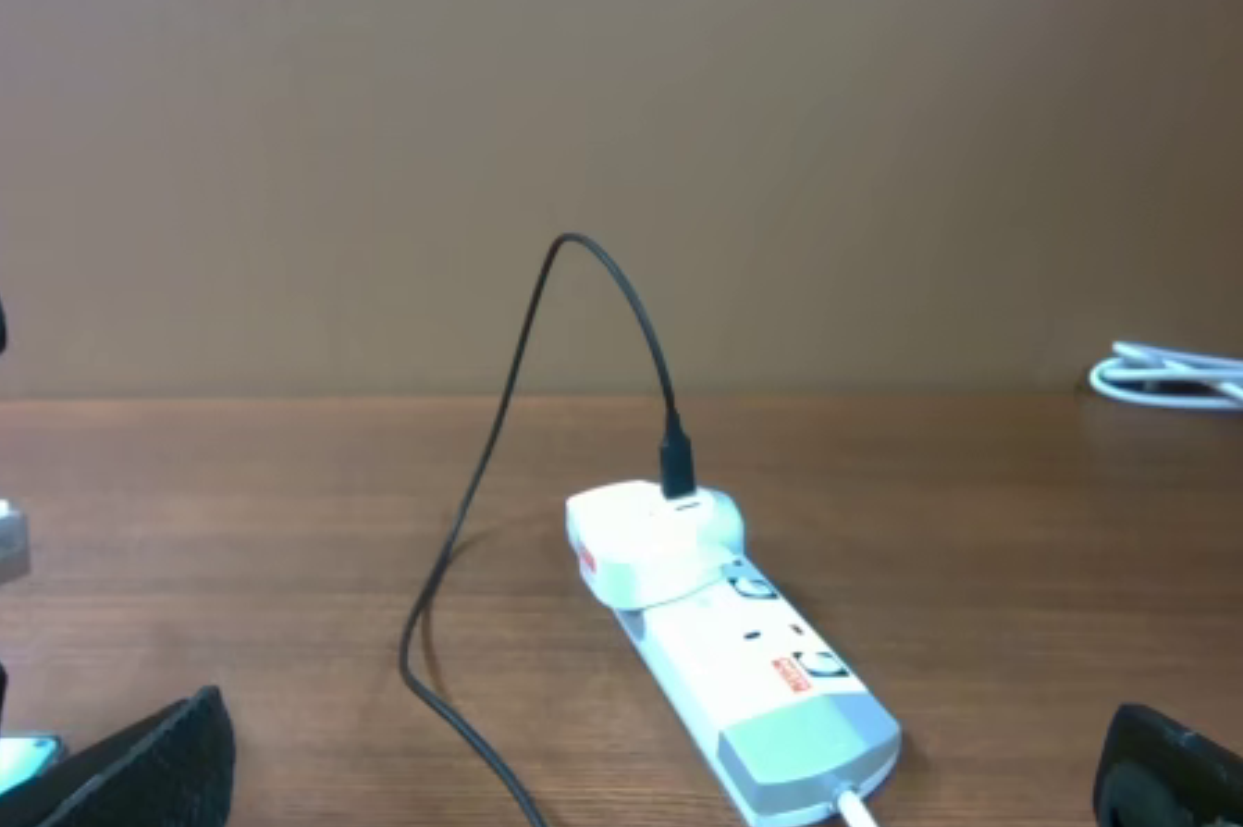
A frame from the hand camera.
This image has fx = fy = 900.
[request] Find the depth of the socket.
(A) 35.7 centimeters
(B) 77.0 centimeters
[reply] A
[request] Any idea how wide the socket is?
(A) 3.0 centimeters
(B) 14.5 centimeters
(C) 6.6 centimeters
(D) 1.4 centimeters
[reply] C
[request] Give the depth of the white adapter relative to the camera.
(A) 12.6 centimeters
(B) 21.7 centimeters
(C) 7.3 centimeters
(D) 37.4 centimeters
[reply] D
